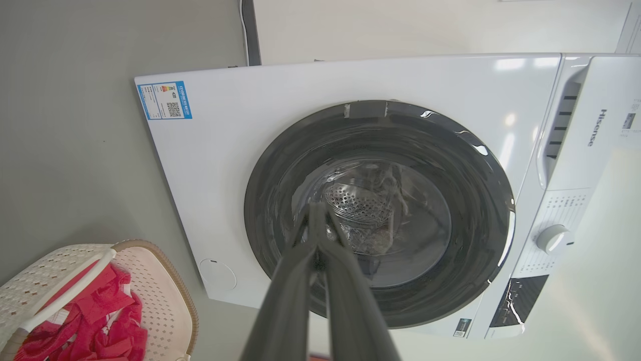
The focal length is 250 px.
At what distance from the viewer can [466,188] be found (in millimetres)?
385

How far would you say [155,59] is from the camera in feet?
1.668

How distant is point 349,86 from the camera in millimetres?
367

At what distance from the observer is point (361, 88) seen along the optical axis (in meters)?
0.366

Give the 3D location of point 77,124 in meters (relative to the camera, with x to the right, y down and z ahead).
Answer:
(-0.386, -0.110, 0.369)

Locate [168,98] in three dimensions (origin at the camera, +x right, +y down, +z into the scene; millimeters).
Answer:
(-269, -166, 422)

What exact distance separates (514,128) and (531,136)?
0.029 metres

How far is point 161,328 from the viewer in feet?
1.443

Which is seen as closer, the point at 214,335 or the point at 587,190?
the point at 587,190

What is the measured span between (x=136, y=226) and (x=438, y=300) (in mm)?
615

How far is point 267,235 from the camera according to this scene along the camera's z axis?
492mm

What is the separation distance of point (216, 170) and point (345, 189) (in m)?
0.252

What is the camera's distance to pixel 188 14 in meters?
0.575

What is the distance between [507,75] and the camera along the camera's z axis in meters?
0.328

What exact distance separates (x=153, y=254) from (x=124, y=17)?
44.7cm

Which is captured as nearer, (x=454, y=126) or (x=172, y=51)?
(x=454, y=126)

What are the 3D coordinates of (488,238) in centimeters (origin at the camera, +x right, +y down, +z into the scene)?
(27.9, 7.6, 40.6)

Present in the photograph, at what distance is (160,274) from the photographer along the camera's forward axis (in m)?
0.392

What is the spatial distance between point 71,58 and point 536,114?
0.702m

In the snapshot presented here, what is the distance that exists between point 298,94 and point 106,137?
0.349 meters
